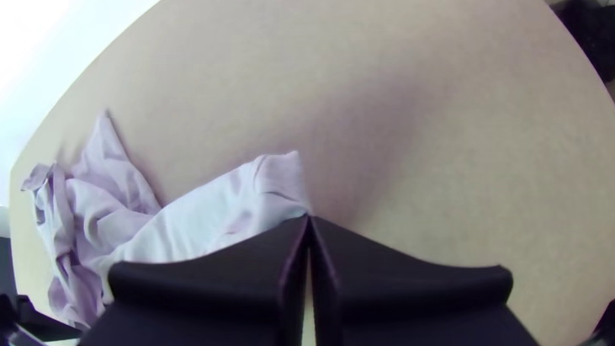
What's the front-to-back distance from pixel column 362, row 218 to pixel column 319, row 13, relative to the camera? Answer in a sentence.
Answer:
I'd say 45mm.
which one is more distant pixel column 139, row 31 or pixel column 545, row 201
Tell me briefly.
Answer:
Pixel column 139, row 31, by depth.
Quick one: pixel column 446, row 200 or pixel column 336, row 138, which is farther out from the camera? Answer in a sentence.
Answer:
That would be pixel column 336, row 138.
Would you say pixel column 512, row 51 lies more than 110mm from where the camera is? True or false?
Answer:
true
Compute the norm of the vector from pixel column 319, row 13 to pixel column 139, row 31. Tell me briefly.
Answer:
Approximately 310mm.
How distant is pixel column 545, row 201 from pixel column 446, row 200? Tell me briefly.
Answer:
Around 86mm.
